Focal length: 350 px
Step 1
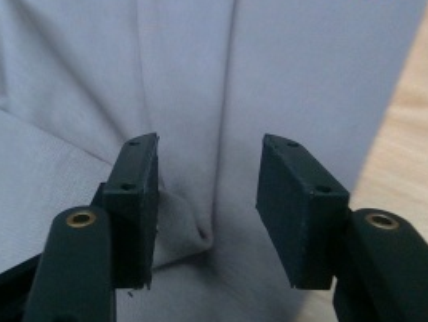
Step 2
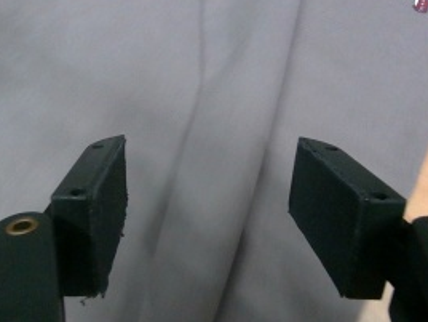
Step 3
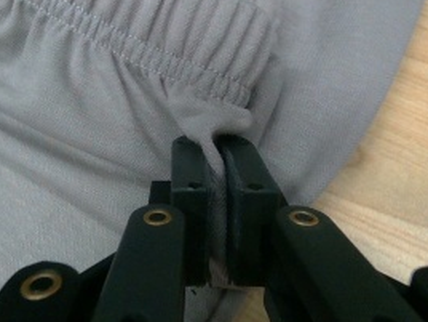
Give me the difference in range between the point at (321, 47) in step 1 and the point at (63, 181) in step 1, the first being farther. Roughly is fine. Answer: 5 centimetres
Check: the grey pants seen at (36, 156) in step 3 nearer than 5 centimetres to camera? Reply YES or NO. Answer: NO
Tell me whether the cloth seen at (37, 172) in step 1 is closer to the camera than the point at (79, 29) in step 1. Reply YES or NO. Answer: YES
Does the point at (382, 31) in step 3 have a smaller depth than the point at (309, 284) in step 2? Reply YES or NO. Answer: NO
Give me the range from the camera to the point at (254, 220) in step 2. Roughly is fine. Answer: 11 centimetres
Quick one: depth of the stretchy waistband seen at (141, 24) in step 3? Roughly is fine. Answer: 10 centimetres
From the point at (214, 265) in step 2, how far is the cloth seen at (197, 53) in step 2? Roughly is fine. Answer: 10 centimetres
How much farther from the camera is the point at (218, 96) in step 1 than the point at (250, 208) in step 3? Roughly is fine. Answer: 7 centimetres
